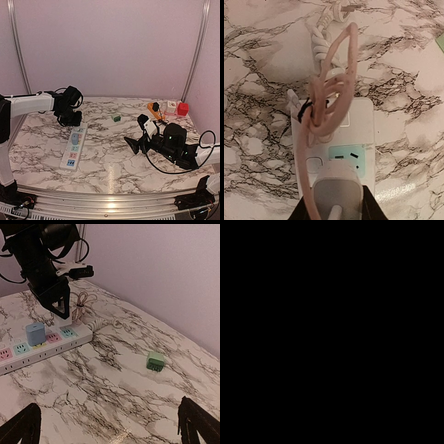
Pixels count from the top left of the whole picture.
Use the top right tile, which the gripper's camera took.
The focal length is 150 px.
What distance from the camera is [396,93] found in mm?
179

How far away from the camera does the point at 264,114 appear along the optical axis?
0.165m

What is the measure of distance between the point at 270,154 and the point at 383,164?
0.135 metres

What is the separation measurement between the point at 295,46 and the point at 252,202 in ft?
0.673

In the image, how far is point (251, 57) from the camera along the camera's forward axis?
0.167 metres

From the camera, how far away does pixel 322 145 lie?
0.139m

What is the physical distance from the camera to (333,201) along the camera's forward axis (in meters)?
0.069

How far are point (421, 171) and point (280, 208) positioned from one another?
0.193 m

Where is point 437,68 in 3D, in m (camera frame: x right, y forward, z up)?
(0.151, 0.186, 0.062)

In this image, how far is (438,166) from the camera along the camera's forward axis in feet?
0.590

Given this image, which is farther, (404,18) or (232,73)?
(404,18)

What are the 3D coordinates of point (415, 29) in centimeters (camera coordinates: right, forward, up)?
(12.1, 18.7, 12.0)

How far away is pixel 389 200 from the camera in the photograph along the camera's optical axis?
17.2 cm

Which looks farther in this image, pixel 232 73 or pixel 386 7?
pixel 386 7

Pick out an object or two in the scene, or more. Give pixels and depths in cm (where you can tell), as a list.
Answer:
- white plug [337,188]: 7.0 cm
- teal socket [347,158]

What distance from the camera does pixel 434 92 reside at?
18.4 cm

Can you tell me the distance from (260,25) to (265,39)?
1.00 inches
